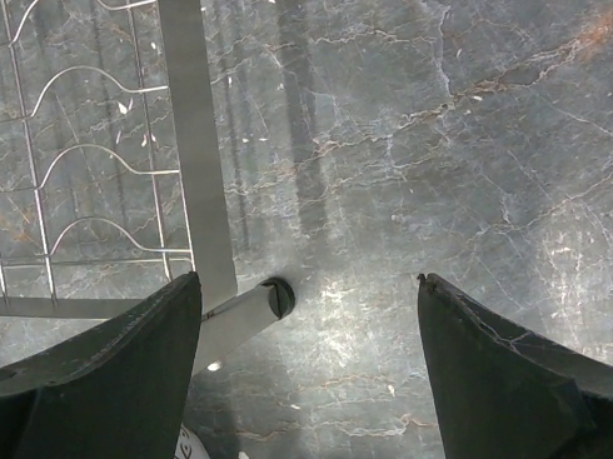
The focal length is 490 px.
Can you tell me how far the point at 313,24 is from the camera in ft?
0.786

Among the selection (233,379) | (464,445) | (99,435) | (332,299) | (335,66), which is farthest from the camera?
(233,379)

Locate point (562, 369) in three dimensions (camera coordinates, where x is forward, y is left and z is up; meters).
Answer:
(0.078, -0.042, -0.023)

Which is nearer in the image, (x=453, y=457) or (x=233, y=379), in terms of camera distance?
(x=453, y=457)

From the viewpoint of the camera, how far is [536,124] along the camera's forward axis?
210 millimetres

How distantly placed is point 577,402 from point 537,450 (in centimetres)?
1.5

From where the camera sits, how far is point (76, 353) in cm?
8.8

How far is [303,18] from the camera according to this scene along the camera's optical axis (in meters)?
0.241

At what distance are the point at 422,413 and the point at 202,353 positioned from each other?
0.403 ft

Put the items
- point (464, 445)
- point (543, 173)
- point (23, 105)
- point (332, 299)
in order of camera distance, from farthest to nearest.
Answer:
1. point (23, 105)
2. point (332, 299)
3. point (543, 173)
4. point (464, 445)

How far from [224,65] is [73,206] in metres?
0.144

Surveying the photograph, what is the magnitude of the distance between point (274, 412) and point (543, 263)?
171mm

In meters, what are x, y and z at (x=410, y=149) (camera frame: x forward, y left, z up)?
(0.232, -0.050, 0.038)

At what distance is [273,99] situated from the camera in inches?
10.01

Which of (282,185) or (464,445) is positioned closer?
(464,445)

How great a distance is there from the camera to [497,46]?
21.1 cm

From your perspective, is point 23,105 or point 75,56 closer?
point 75,56

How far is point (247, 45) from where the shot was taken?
25.5 cm

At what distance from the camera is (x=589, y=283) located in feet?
0.694

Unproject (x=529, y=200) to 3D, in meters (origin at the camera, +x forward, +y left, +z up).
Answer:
(0.215, -0.100, 0.013)

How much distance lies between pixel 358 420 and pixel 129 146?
20.7 cm

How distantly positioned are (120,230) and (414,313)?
0.615ft

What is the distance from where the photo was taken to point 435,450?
25.2 cm
